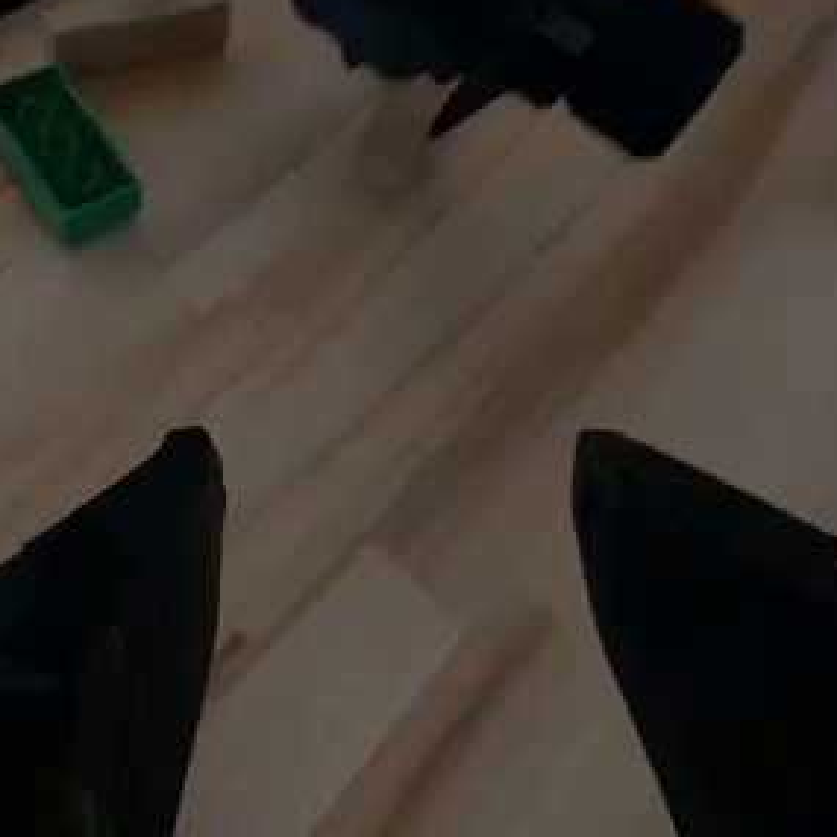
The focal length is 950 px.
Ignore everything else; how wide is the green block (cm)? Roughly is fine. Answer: 4 centimetres
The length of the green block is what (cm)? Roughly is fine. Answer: 7 centimetres
